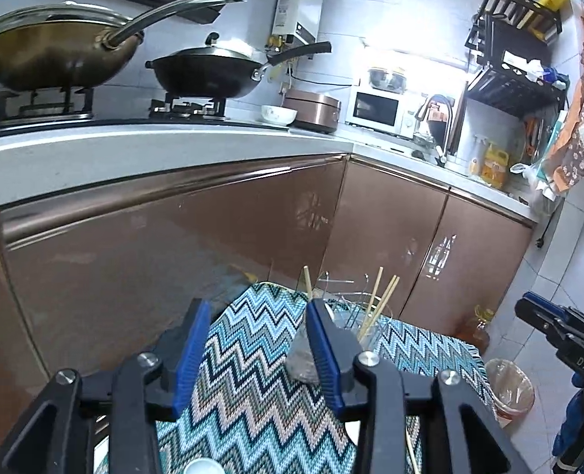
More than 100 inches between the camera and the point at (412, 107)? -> no
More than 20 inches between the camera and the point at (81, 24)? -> no
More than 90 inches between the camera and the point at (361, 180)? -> no
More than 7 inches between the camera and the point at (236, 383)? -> yes
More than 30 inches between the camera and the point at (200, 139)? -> no
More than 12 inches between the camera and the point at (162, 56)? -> yes
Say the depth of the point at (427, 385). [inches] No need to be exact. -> 3 inches
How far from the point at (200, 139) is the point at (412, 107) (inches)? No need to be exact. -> 58 inches
